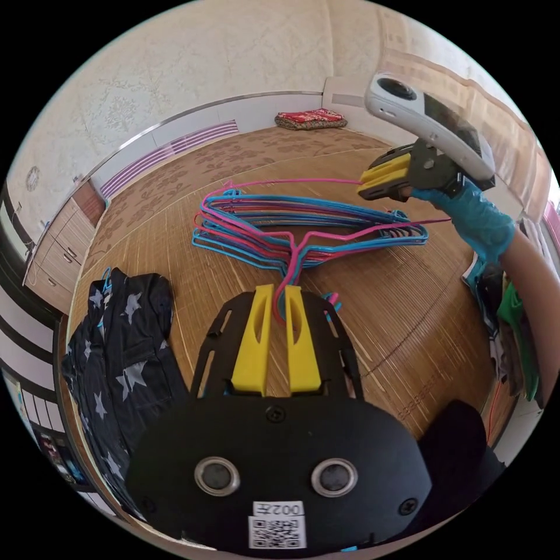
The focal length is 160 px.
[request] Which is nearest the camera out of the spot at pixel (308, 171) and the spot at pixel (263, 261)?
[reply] The closer one is the spot at pixel (263, 261).
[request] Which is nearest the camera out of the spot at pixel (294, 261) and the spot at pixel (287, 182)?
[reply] The closer one is the spot at pixel (294, 261).
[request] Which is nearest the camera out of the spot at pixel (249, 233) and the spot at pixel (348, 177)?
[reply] The closer one is the spot at pixel (249, 233).
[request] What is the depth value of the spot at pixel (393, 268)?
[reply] I'd estimate 27.5 cm.
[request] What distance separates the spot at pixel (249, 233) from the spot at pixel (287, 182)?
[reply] Best guess: 32.8 cm.
